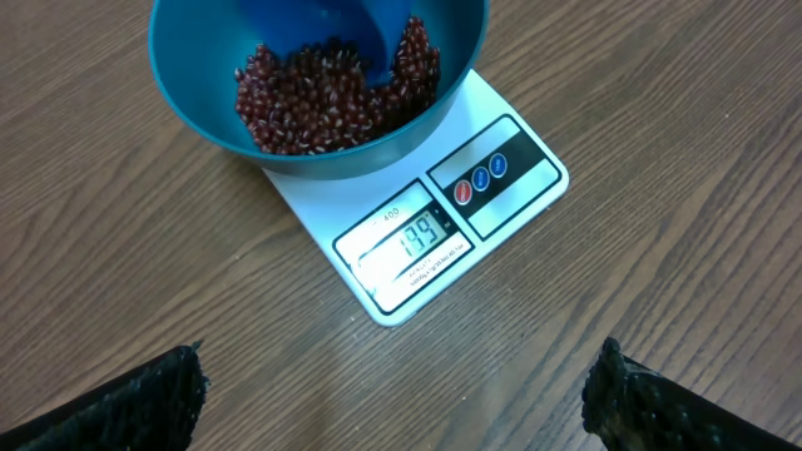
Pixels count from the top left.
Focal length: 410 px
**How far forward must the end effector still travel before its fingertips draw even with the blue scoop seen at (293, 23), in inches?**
8.8 in

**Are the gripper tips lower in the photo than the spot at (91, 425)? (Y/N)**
N

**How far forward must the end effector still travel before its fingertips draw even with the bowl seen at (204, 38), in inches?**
7.2 in

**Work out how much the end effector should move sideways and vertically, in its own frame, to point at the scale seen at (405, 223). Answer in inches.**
0.1 in right / 1.4 in down

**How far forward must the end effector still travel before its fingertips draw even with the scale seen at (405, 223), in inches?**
6.0 in

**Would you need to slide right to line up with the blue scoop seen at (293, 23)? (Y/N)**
N

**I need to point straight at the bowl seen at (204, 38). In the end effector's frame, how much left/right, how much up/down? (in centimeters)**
11.2 cm left / 6.7 cm up

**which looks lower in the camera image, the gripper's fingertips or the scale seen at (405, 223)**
the gripper's fingertips

